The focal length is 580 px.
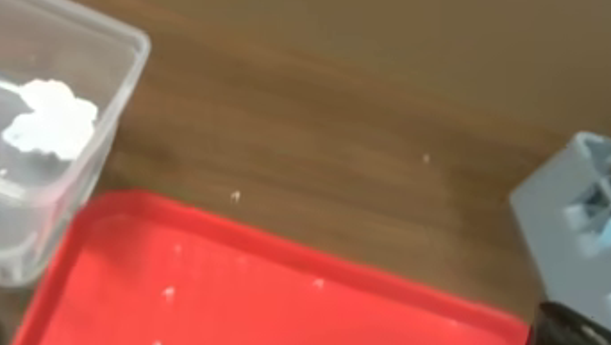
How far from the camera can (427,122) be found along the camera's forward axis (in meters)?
0.71

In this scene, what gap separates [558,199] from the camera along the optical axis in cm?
59.7

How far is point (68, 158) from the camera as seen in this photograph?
44.2cm

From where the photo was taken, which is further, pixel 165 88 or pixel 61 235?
pixel 165 88

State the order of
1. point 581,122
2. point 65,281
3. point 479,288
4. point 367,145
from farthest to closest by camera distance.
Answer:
point 581,122
point 367,145
point 479,288
point 65,281

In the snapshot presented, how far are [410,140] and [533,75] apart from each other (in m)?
0.20

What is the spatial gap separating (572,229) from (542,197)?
0.05 m

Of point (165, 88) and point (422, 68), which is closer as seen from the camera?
point (165, 88)

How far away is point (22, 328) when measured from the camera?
33.0cm

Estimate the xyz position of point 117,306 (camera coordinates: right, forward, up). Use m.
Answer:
(-0.126, 0.382, -0.089)

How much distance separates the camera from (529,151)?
0.76 m

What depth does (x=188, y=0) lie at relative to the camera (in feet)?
2.14

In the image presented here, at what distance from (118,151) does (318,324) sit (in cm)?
21.5

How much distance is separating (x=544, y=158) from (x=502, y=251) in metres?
0.21

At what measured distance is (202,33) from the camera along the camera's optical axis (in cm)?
64.9

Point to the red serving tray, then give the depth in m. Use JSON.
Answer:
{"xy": [267, 258], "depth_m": 0.460}

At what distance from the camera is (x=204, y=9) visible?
0.66 meters

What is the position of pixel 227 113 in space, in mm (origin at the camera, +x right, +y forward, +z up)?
(-78, 570, 59)
